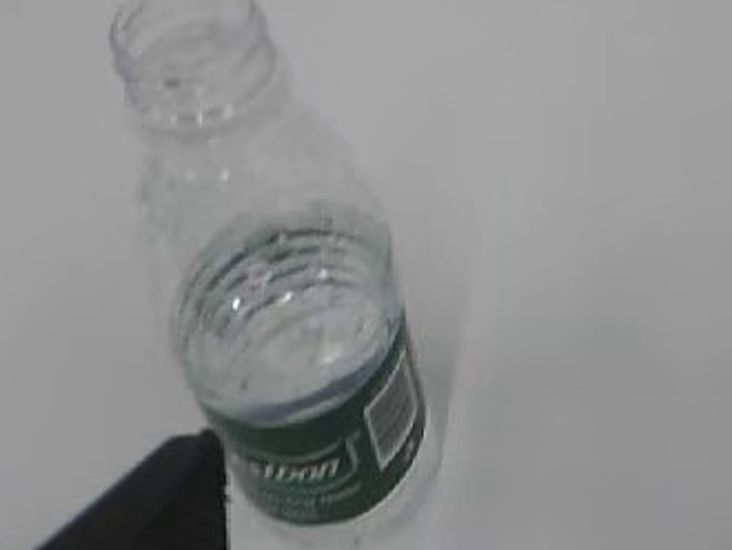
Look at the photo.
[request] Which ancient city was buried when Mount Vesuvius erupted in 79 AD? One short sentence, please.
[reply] The Roman city of Pompeii was buried by that eruption.
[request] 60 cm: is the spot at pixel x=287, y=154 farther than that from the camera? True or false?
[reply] False.
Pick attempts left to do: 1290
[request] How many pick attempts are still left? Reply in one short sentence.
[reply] There are 1290 pick attempts left.
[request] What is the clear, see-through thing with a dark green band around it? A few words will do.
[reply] An open plastic bottle
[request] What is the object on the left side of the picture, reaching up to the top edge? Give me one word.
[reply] Bottle
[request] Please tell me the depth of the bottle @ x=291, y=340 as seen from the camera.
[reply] Its depth is about 26.0 cm.
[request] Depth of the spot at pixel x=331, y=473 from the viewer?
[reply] I'd say 28.9 cm.
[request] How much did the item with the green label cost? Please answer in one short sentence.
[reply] I can't tell its price from the photo.
